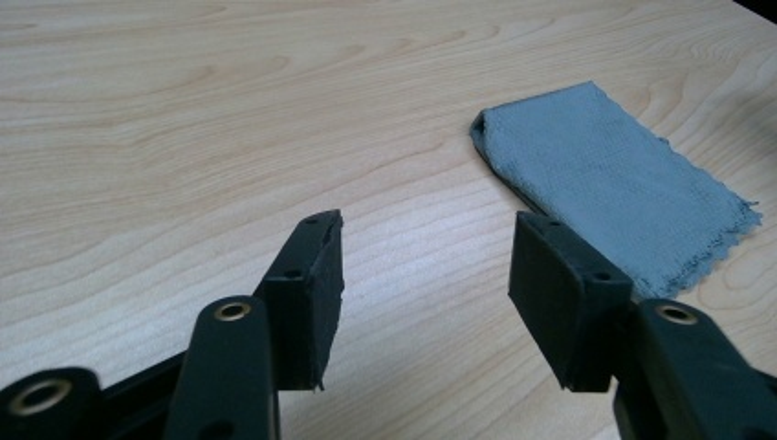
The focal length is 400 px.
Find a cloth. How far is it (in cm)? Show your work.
Position in the image: (600, 175)
Edge pixels: (518, 101), (712, 265)
Apparent size = sqrt((712 - 518)**2 + (265 - 101)**2) = 254 px
Physical size ~ 12.6 cm
Depth = focal length * physical size / apparent size = 400 * 12.6 / 254 = 19.8 cm
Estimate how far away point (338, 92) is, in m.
0.22
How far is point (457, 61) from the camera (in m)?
0.26
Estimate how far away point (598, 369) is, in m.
0.07
